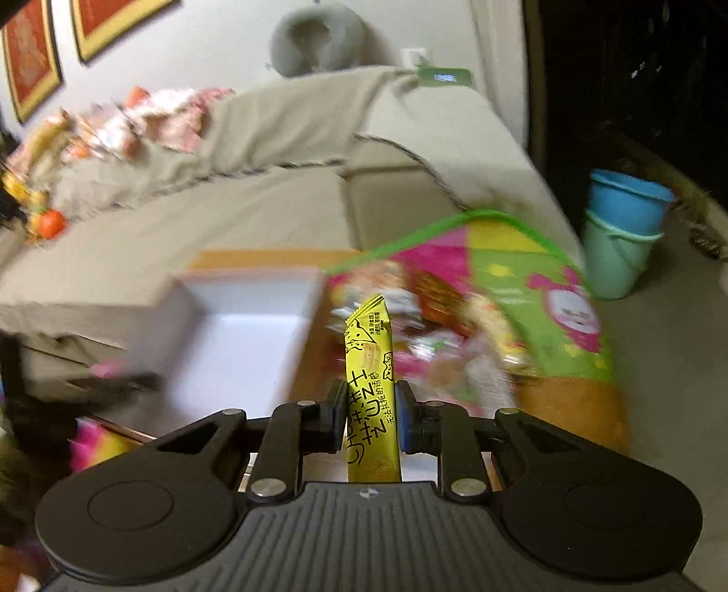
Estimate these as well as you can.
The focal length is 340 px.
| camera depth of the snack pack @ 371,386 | 12.0 centimetres. |
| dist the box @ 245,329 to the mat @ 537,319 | 31.2 centimetres. |
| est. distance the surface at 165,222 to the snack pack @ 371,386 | 93.7 centimetres. |
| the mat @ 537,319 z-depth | 31.9 centimetres. |
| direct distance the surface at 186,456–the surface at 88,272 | 103.8 centimetres. |
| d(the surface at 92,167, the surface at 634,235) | 210.2 centimetres. |
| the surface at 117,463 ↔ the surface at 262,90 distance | 109.5 centimetres. |
